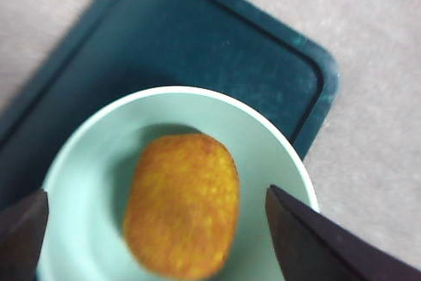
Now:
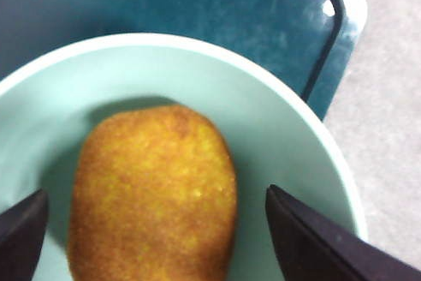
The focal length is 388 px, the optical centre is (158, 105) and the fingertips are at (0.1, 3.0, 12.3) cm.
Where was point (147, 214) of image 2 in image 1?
[181, 199]
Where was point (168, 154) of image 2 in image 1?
[197, 164]
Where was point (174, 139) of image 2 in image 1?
[201, 154]
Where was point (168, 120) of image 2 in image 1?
[199, 142]
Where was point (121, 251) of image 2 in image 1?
[162, 223]
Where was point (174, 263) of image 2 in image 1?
[196, 233]
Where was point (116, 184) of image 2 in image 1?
[163, 179]
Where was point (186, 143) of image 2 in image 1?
[209, 158]
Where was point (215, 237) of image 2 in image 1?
[223, 219]
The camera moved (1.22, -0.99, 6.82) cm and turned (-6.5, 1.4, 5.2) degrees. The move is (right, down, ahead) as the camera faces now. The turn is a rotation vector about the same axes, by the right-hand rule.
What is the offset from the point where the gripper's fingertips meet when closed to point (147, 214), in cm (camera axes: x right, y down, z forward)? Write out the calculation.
In image 1: (181, 199)
Lens distortion: small
Corrected for the turn = (181, 199) rotated by (6.5, -1.4, -5.2) degrees = (177, 151)
Shift in y = 151 − 214 = -63 px
Pixels from centre = 151 − 105 = 46 px
Depth = (focal length × move down − pixels from centre × move ahead) / shift = (388 × (-0.99) − 46 × 6.82) / (-63) = (-384.12 − 313.72) / (-63) = -697.84 / (-63) = 11.1 cm
Right of the camera = (x − centre x) × depth / focal length = (147 − 158) × 11.1 / 388 = -0.3 cm
Down from the camera = (y − centre y) × depth / focal length = (214 − 105) × 11.1 / 388 = 3.1 cm
Offset = (right, down, depth) − fingertips = (-0.3, 3.1, 11.1) − (0.1, 3.0, 12.3) = (-0.4, 0.1, -1.2) cm
Would closing now pinch that exact spot? yes
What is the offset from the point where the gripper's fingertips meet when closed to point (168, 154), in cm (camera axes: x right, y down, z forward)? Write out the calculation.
In image 1: (197, 164)
Lens distortion: small
Corrected for the turn = (197, 164) rotated by (6.5, -1.4, -5.2) degrees = (190, 116)
Shift in y = 116 − 154 = -38 px
Pixels from centre = 116 − 105 = 11 px
Depth = (focal length × move down − pixels from centre × move ahead) / shift = (388 × (-0.99) − 11 × 6.82) / (-38) = (-384.12 − 75.02) / (-38) = -459.14 / (-38) = 12.1 cm
Right of the camera = (x − centre x) × depth / focal length = (168 − 158) × 12.1 / 388 = 0.3 cm
Down from the camera = (y − centre y) × depth / focal length = (154 − 105) × 12.1 / 388 = 1.5 cm
Offset = (right, down, depth) − fingertips = (0.3, 1.5, 12.1) − (0.1, 3.0, 12.3) = (0.2, -1.5, -0.2) cm
Would closing now pinch that exact spot? maybe
